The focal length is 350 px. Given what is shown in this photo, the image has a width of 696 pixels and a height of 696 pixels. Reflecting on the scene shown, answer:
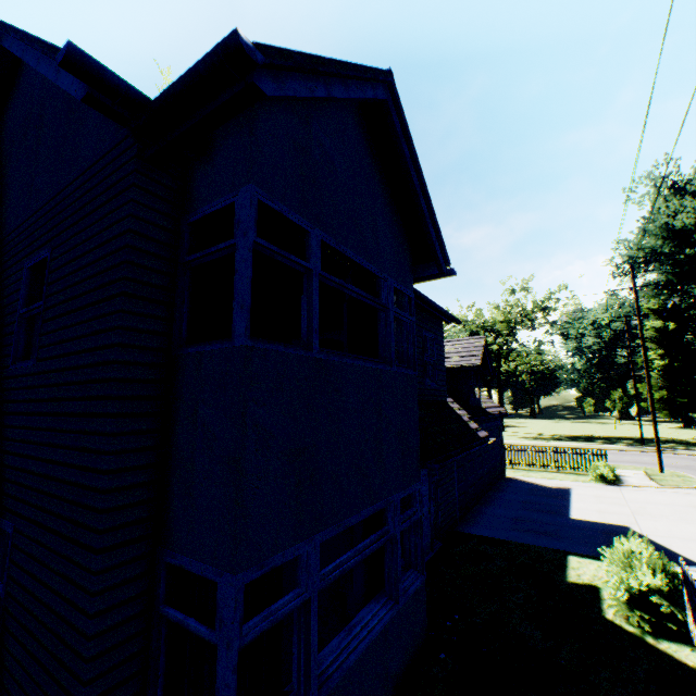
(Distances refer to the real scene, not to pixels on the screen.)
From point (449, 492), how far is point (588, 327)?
8423cm

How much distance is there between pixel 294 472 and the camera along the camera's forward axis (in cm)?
353

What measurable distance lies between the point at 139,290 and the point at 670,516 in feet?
55.7

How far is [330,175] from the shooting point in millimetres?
4641

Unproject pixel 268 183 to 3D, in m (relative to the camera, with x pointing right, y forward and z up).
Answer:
(-0.83, 3.61, 1.71)

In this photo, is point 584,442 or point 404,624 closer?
point 404,624

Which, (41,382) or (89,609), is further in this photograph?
(41,382)

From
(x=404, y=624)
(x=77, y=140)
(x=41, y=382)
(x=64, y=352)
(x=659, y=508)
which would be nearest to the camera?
(x=64, y=352)

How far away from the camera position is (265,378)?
10.9 ft

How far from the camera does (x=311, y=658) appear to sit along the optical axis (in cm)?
347

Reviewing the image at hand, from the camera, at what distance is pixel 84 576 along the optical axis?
3082 millimetres

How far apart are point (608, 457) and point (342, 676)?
1137 inches

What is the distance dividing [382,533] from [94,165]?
21.6ft

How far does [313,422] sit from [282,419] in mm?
505

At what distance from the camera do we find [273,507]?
3.25 meters

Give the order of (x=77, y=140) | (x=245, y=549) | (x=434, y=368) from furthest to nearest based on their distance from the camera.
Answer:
(x=434, y=368) > (x=77, y=140) > (x=245, y=549)

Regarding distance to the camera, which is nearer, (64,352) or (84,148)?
(64,352)

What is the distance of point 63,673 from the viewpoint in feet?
10.0

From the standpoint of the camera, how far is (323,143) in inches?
180

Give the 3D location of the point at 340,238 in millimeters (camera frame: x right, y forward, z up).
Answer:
(-96, 4719, 1482)

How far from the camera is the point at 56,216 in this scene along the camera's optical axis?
4.75 meters

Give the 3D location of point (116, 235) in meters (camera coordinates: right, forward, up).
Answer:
(-2.41, 3.63, 1.17)

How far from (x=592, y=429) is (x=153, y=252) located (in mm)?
63640
